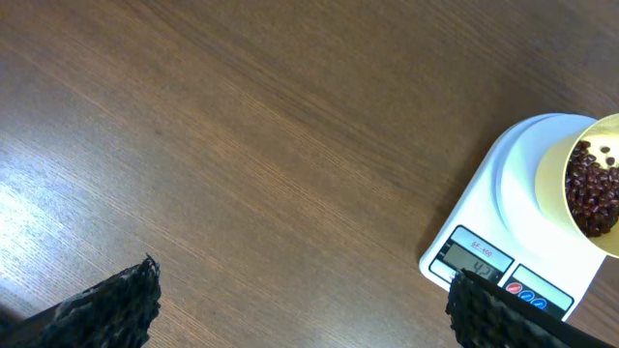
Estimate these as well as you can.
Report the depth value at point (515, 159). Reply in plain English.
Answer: The camera is 29.9 cm from point (515, 159).
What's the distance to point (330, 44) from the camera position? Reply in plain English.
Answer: Roughly 33.0 cm from the viewpoint.
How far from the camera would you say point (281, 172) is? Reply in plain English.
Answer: Around 32.0 cm.
